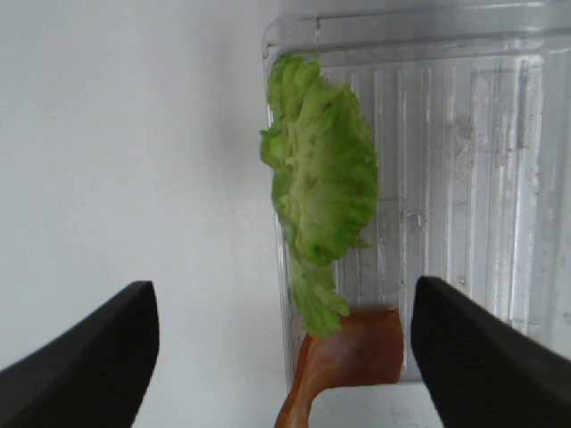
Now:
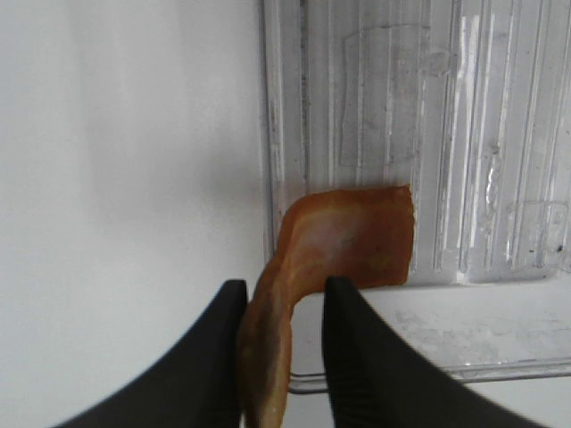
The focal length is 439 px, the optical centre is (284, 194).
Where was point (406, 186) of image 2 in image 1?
[395, 310]
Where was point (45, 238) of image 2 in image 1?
hidden
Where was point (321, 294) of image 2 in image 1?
[334, 389]
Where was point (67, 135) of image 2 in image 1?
[152, 277]
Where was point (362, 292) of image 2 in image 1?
[366, 385]
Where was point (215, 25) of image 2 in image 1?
[253, 204]
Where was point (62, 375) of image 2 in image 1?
out of view
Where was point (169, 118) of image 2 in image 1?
[221, 264]
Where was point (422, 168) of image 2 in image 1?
[407, 296]
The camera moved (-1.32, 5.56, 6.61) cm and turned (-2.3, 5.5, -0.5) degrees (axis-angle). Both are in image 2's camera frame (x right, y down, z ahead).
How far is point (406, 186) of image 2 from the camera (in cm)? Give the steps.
Same point in image 1: (395, 310)
Lens distortion: small
Without the rotation = (395, 310) rotated by (2.3, -5.5, 0.5) degrees = (349, 290)
Parallax in y = 290 - 186 = 104 px
Pixels from centre = 290 - 194 = 96 px
Depth = (focal length * move down - pixels from centre * move ahead) / parallax = (439 * 5.56 - 96 * 6.61) / 104 = (2440.84 - 634.56) / 104 = 1806.28 / 104 = 17.4 cm
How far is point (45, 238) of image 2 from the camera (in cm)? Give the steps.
Same point in image 1: hidden, so can't triangulate
Estimated depth ≈ 17.3 cm
